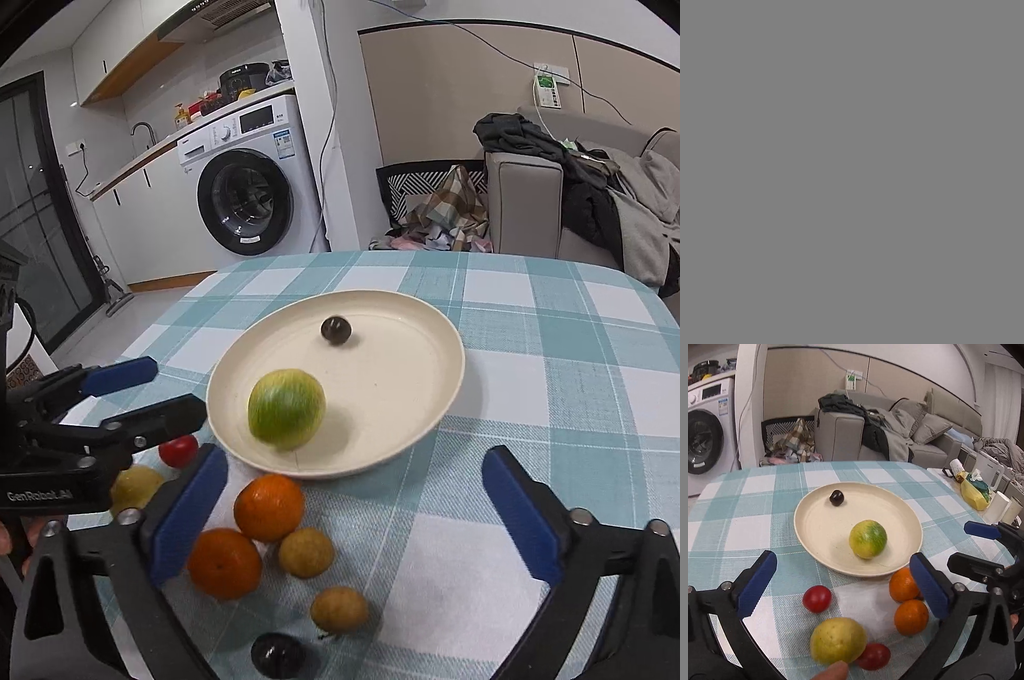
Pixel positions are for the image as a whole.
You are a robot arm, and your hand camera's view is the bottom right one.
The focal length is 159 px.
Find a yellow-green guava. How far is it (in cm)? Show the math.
Pixel: (867, 539)
Opposite edges: (851, 548), (885, 530)
Span in the image = sqrt((885 - 851)**2 + (548 - 530)**2) = 38 px
Actual span ~ 4.7 cm
Distance = focal length * actual span / span in the image = 159 * 4.7 / 38 = 19.7 cm
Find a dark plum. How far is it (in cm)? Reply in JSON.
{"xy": [837, 498], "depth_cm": 27.2}
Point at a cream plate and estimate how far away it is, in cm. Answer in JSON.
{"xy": [820, 530], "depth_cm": 23.3}
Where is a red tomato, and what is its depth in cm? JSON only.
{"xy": [817, 598], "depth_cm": 13.4}
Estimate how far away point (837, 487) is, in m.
0.299
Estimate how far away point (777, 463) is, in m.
1.194
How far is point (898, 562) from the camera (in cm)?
19.5
